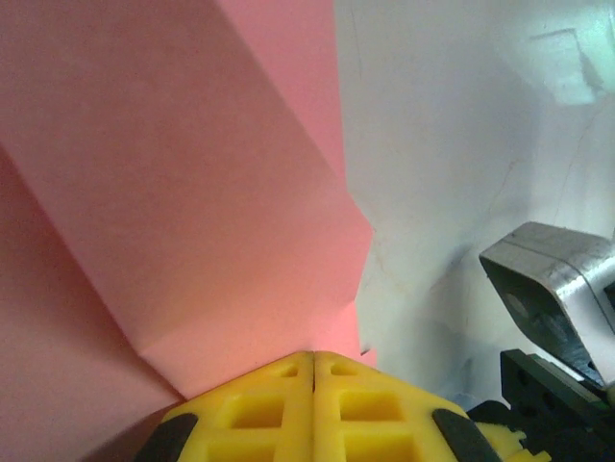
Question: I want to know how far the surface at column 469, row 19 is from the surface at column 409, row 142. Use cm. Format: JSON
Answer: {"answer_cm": 5.3}

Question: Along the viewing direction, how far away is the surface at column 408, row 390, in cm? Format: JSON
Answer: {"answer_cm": 7.0}

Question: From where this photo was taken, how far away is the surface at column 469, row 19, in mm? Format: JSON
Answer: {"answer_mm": 127}

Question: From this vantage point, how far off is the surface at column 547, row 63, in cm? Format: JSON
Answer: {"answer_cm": 19.1}

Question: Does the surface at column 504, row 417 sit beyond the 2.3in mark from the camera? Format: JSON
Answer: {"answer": true}

